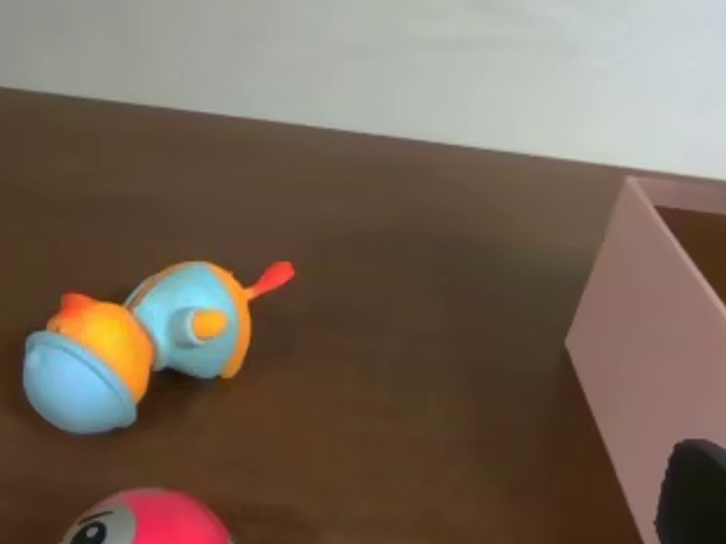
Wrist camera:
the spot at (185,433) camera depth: 33.0 centimeters
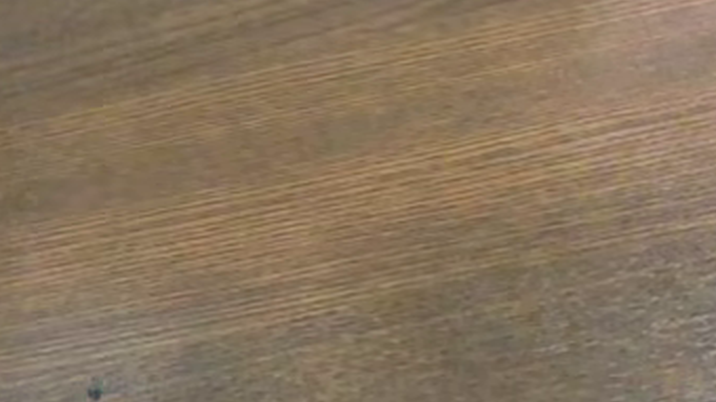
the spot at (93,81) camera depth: 24.8 centimeters
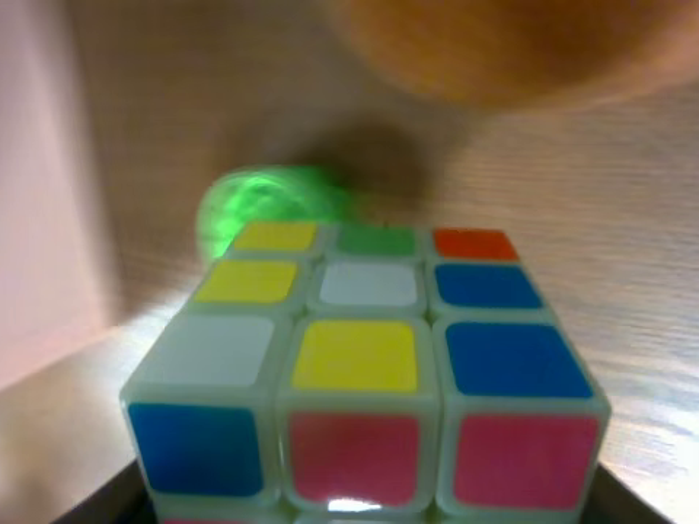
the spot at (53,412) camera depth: 33.2 centimeters
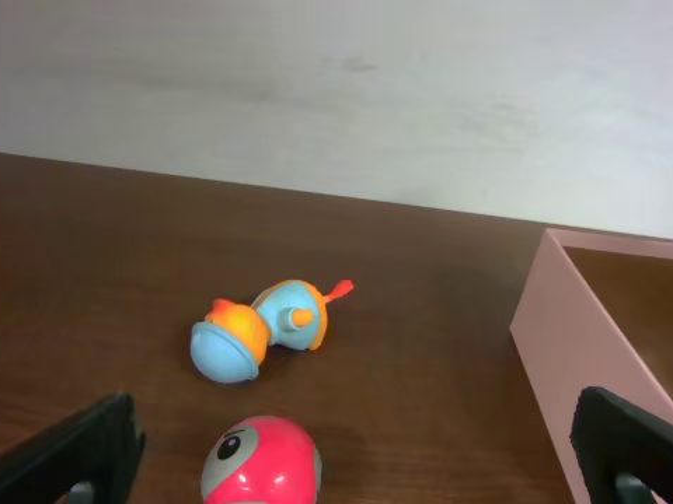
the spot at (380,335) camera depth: 38.4 centimeters
